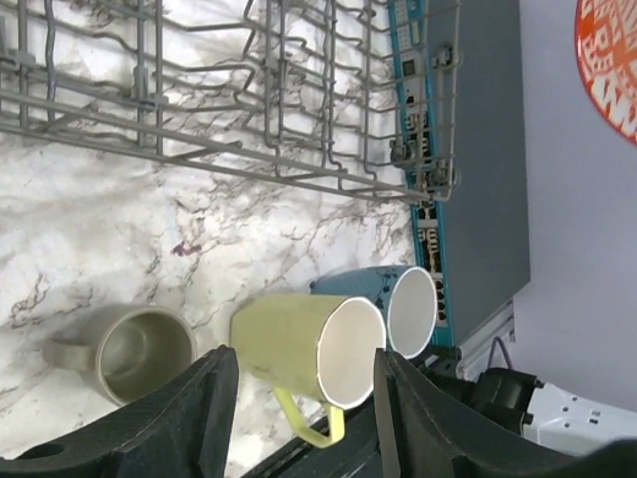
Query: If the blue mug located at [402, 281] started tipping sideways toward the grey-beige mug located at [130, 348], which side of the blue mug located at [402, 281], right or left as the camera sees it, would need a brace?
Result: left
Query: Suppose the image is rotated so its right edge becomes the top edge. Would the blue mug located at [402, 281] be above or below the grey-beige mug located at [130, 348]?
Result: above
